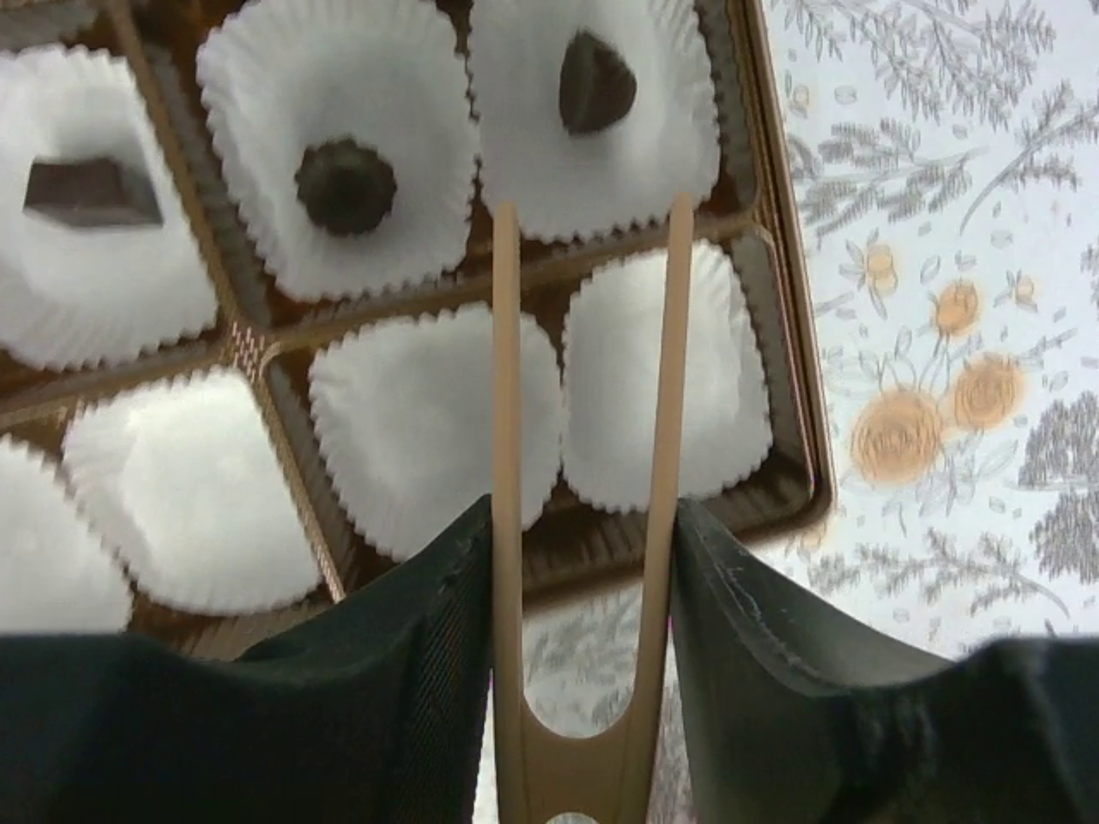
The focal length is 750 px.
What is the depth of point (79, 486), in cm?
23.2
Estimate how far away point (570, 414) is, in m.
0.255
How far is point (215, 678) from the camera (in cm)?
4.1
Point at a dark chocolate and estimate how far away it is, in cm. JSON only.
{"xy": [90, 193], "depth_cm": 20.8}
